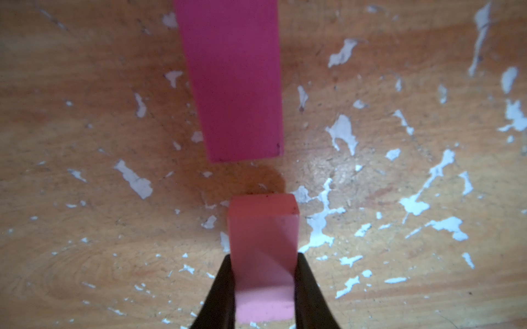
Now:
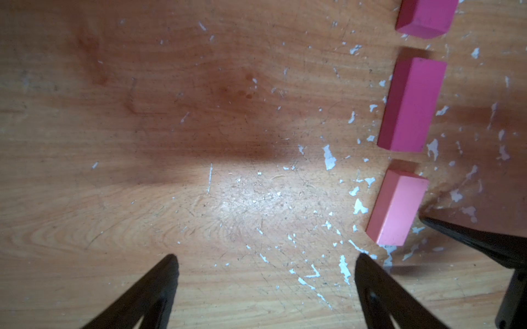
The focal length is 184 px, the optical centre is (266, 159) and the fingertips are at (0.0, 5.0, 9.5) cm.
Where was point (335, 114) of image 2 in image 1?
[104, 104]
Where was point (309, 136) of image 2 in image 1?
[77, 152]
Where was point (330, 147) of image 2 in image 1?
[129, 164]
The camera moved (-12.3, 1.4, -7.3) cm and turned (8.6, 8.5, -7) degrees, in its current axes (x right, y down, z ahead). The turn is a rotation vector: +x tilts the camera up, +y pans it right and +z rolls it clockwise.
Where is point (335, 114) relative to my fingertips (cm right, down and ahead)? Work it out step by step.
Same point in image 1: (104, 104)
Lens distortion: small
With the camera's turn undone = (104, 104) rotated by (-8.6, -8.5, 7) degrees = (65, 104)
Shift in x = 65 - 335 = -270 px
Pixels from centre = 65 - 266 = -201 px
Depth = (focal length * move right - pixels from centre * move ahead) / shift = (184 * (-12.3) - (-201) * (-7.3)) / (-270) = (-2263.2 - 1467.3) / (-270) = -3730.5 / (-270) = 13.8 cm
Right of the camera: about 5.2 cm
Down from the camera: about -3.1 cm
From the fingertips = (right, down, depth) - fingertips = (5.2, -3.1, 13.8) - (0.0, 5.0, 9.5) = (5.2, -8.1, 4.3) cm
Is that point where the fingertips would close? no
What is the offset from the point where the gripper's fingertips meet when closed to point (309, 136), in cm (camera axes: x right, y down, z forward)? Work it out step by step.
Same point in image 1: (77, 152)
Lens distortion: small
With the camera's turn undone = (77, 152) rotated by (-8.6, -8.5, 7) degrees = (13, 152)
Shift in x = 13 - 309 = -296 px
Pixels from centre = 13 - 266 = -253 px
Depth = (focal length * move right - pixels from centre * move ahead) / shift = (184 * (-12.3) - (-253) * (-7.3)) / (-296) = (-2263.2 - 1846.9) / (-296) = -4110.1 / (-296) = 13.9 cm
Right of the camera = (x - centre x) * depth / focal length = (309 - 266) * 13.9 / 184 = 3.2 cm
Down from the camera = (y - centre y) * depth / focal length = (136 - 159) * 13.9 / 184 = -1.7 cm
From the fingertips = (right, down, depth) - fingertips = (3.2, -1.7, 13.9) - (0.0, 5.0, 9.5) = (3.2, -6.7, 4.4) cm
Is that point where the fingertips would close? no
